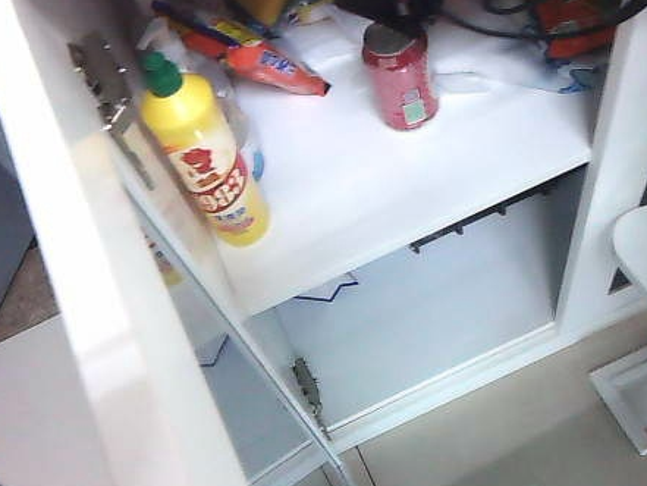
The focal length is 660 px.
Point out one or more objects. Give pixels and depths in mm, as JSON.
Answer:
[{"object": "cabinet shelf", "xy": [341, 191], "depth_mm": 709}]

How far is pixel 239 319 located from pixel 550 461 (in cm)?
59.0

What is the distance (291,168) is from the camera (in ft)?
2.415

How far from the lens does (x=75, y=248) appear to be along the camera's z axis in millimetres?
208

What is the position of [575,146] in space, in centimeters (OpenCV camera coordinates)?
(25.7, -9.8, 68.1)

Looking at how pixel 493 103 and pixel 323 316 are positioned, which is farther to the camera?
pixel 323 316

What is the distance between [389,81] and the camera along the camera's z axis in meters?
0.636

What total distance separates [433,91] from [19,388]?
1007 millimetres

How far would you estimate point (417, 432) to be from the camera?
104.4cm

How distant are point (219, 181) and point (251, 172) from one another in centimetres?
10.8

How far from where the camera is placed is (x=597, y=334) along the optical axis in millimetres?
1063

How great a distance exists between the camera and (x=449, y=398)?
3.445ft

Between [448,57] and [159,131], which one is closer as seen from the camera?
[159,131]

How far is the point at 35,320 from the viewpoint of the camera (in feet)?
4.423

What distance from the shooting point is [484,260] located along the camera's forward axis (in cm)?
107.4

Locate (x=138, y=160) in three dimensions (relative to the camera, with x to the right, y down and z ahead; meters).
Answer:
(-0.112, -0.050, 0.406)

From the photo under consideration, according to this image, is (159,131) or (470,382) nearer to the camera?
(159,131)

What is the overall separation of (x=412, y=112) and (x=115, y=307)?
53.4cm
